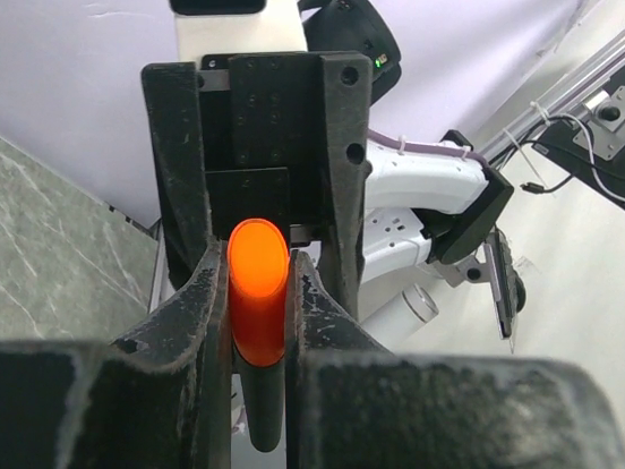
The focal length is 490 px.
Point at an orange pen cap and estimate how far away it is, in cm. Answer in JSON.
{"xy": [257, 242], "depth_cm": 12.6}
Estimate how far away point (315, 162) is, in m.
0.23
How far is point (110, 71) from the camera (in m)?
0.66
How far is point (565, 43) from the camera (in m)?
0.80
